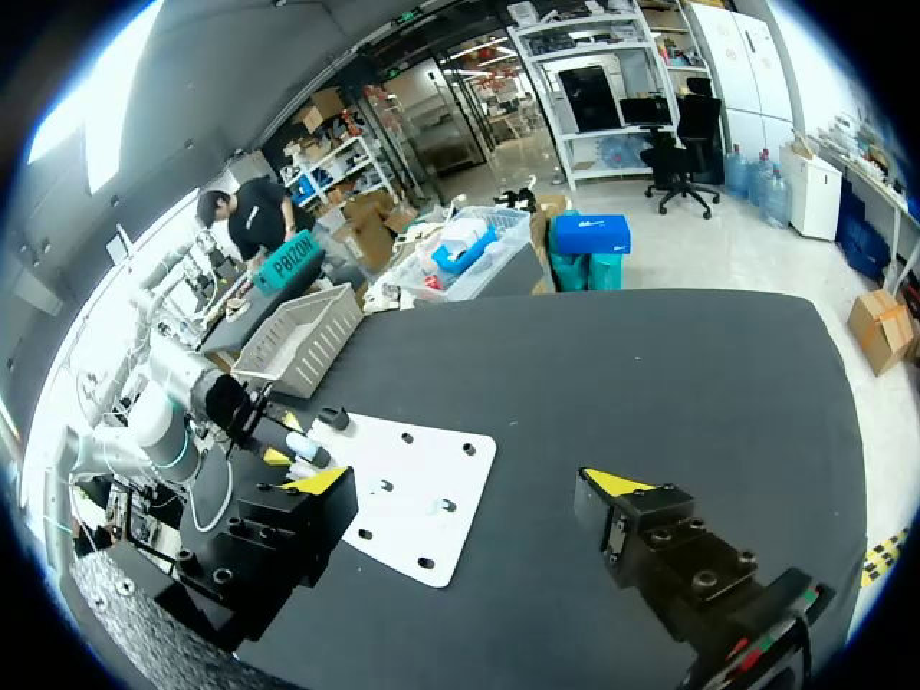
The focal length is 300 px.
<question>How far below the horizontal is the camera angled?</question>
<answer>around 39 degrees</answer>
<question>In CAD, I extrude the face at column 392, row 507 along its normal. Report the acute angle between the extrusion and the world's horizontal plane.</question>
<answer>around 89 degrees</answer>
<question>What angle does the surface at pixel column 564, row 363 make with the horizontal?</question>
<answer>around 0 degrees</answer>
